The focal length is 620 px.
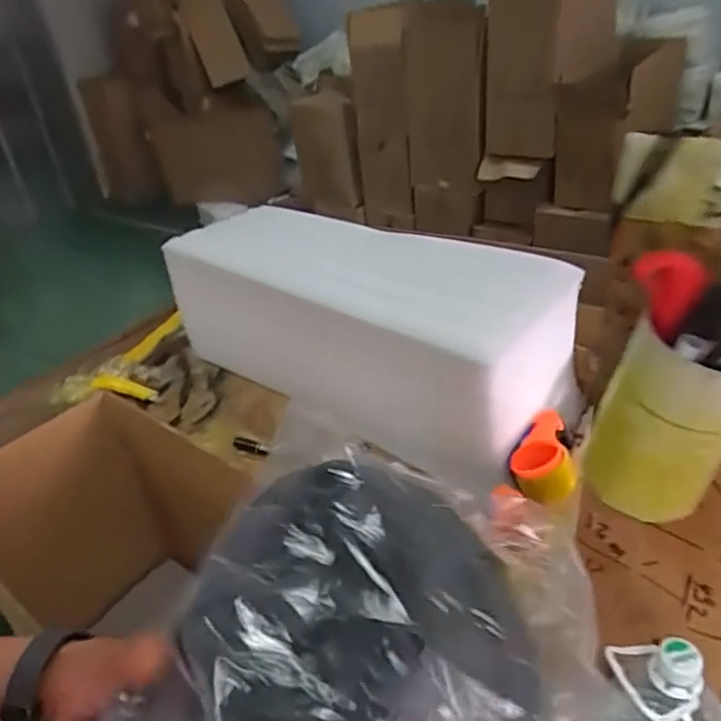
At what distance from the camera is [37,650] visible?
1.261ft

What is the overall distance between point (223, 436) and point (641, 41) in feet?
6.61

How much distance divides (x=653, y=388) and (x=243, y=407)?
933mm

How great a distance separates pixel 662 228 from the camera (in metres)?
0.41

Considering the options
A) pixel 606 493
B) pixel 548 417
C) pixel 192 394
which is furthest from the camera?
pixel 192 394

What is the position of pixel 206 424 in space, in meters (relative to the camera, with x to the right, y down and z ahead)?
(-0.283, 0.118, 1.142)

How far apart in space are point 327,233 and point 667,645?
2.965ft

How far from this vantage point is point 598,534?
1.857 ft

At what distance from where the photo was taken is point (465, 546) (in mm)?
349

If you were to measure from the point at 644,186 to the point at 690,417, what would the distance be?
15.2cm

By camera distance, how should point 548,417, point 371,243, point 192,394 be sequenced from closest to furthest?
point 548,417 < point 371,243 < point 192,394

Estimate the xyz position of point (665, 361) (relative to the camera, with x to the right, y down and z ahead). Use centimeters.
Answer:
(17.9, 0.1, 36.4)

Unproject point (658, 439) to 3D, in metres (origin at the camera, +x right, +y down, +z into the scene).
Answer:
(0.191, 0.050, 0.397)

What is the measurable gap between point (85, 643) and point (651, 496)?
0.38 metres

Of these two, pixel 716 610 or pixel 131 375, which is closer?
pixel 716 610

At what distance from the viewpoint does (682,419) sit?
1.237 ft

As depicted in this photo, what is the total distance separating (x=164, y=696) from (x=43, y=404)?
1.30 metres

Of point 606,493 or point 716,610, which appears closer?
point 606,493

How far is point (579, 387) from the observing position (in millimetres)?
1028

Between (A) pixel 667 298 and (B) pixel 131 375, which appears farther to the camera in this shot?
(B) pixel 131 375

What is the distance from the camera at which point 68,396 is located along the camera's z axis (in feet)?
4.18

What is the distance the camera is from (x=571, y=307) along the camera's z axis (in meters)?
0.93

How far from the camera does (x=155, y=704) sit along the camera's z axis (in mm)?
321
